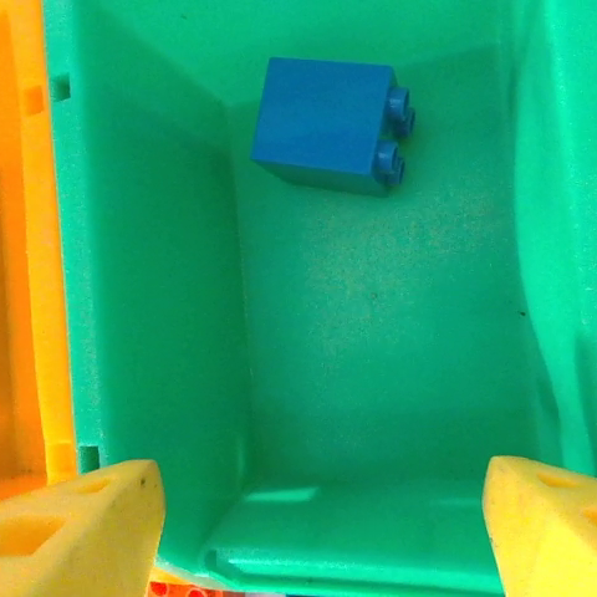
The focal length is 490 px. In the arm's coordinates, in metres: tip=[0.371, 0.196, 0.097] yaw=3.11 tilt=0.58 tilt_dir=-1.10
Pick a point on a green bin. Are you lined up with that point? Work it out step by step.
Green bin: pixel (323, 357)
Where the gripper would land: (390, 411)
Error right in the image ≈ -0.023 m
Error up in the image ≈ 0.018 m
Image right, in the arm's axes = (cos(yaw), sin(yaw)) = (cos(3.11), sin(3.11)) = (-1.000, 0.032)
Image up, in the arm's axes = (-sin(yaw), cos(yaw)) = (-0.032, -1.000)
Move = error right · image right + error up · image up = -0.023 · (-1.000, 0.032) + 0.018 · (-0.032, -1.000) = (0.022, -0.019) m
Goal = tip + move = (0.371, 0.196) + (0.022, -0.019) = (0.393, 0.177) m
Distance to move = √(0.022² + (-0.019)²) = 0.029 m
Lined up (within 0.02 m)? 0.029 ≥ 0.02, so no
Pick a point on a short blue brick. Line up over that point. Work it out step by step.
Short blue brick: pixel (335, 118)
Where the gripper would land: (390, 411)
Error right in the image ≈ -0.008 m
Error up in the image ≈ 0.089 m
Image right, in the arm's axes = (cos(yaw), sin(yaw)) = (cos(3.11), sin(3.11)) = (-1.000, 0.032)
Image up, in the arm's axes = (-sin(yaw), cos(yaw)) = (-0.032, -1.000)
Move = error right · image right + error up · image up = -0.008 · (-1.000, 0.032) + 0.089 · (-0.032, -1.000) = (0.005, -0.089) m
Goal = tip + move = (0.371, 0.196) + (0.005, -0.089) = (0.376, 0.107) m
Distance to move = √(0.005² + (-0.089)²) = 0.089 m
Already lined up (within 0.02 m)? 0.089 ≥ 0.02, so no
